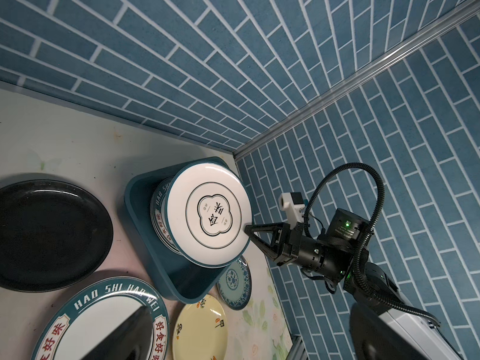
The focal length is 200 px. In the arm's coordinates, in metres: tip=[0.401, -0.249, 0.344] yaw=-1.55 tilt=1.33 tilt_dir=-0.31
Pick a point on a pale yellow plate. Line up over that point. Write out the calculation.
Pale yellow plate: pixel (200, 329)
Going straight down, the gripper lands at: (29, 355)
Error right in the picture ≈ 0.268 m
Error up in the picture ≈ 0.057 m
Picture right, in the arm's axes = (cos(yaw), sin(yaw)) = (cos(-1.55), sin(-1.55)) = (0.021, -1.000)
Picture up, in the arm's axes = (-sin(yaw), cos(yaw)) = (1.000, 0.021)
Move = error right × picture right + error up × picture up = 0.268 × (0.021, -1.000) + 0.057 × (1.000, 0.021) = (0.063, -0.267) m
New position = tip + move = (0.401, -0.249) + (0.063, -0.267) = (0.464, -0.516) m
Distance to move = √(0.063² + (-0.267)²) = 0.274 m
Lined up before moving (within 0.02 m)? 0.274 ≥ 0.02, so no
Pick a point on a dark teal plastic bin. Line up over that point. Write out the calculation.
Dark teal plastic bin: pixel (182, 280)
Going straight down, the gripper lands at: (29, 355)
Error right in the picture ≈ 0.189 m
Error up in the picture ≈ 0.131 m
Picture right, in the arm's axes = (cos(yaw), sin(yaw)) = (cos(-1.55), sin(-1.55)) = (0.021, -1.000)
Picture up, in the arm's axes = (-sin(yaw), cos(yaw)) = (1.000, 0.021)
Move = error right × picture right + error up × picture up = 0.189 × (0.021, -1.000) + 0.131 × (1.000, 0.021) = (0.135, -0.186) m
New position = tip + move = (0.401, -0.249) + (0.135, -0.186) = (0.536, -0.435) m
Distance to move = √(0.135² + (-0.186)²) = 0.230 m
Lined up before moving (within 0.02 m)? 0.230 ≥ 0.02, so no
